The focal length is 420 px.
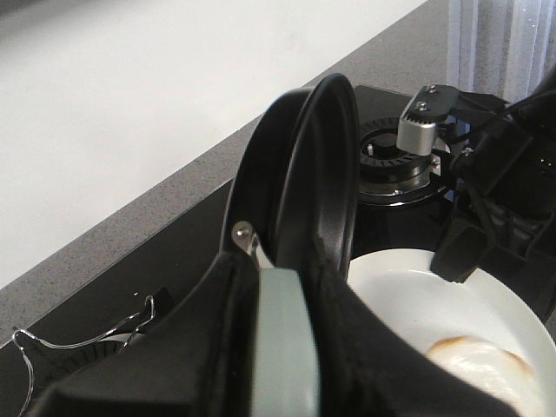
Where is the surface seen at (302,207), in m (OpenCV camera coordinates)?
(0.013, 0.010, 0.225)

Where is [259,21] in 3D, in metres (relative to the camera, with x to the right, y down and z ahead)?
(-0.030, -0.261, 0.666)

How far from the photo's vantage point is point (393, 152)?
0.545 m

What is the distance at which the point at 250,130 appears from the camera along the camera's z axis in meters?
0.716

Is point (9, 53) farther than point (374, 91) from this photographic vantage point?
No

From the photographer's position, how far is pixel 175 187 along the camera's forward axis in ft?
2.112

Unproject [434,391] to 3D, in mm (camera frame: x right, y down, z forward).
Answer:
(21, 27, 57)

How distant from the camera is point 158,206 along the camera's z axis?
614 millimetres

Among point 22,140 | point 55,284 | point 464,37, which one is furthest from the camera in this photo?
point 464,37

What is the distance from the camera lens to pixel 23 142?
49.8 cm

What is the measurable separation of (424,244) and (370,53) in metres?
0.523

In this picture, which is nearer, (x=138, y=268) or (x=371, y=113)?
(x=138, y=268)

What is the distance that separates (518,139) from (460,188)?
5.6 cm

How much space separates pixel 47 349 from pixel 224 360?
1.481 feet

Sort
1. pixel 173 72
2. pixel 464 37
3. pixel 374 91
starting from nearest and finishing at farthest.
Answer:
1. pixel 173 72
2. pixel 374 91
3. pixel 464 37

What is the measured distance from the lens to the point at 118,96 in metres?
0.556

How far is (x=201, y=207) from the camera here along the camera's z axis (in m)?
0.589

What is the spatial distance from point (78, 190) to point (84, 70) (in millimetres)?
156

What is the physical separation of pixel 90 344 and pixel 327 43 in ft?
2.036

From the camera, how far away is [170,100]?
24.00 inches

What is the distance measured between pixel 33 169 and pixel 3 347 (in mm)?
202

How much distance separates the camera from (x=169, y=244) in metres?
0.543

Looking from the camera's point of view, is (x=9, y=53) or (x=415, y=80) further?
(x=415, y=80)
